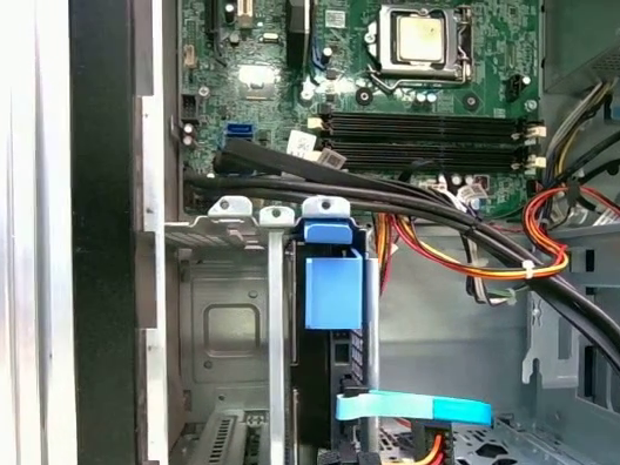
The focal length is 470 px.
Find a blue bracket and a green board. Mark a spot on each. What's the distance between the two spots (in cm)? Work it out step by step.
Blue bracket: pixel (375, 404), depth ~ 16.3 cm
Green board: pixel (216, 81), depth ~ 29.8 cm
Difference in the image plane ~ 19.5 cm
Depth difference = 29.8 - 16.3 = 13.5 cm
Straight-line distance = sqrt(difference in the image plane**2 + depth difference**2) = sqrt(19.5**2 + 13.5**2) = 23.7 cm
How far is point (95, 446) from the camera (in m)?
0.145
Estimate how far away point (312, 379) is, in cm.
17.4
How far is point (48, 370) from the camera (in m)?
0.144
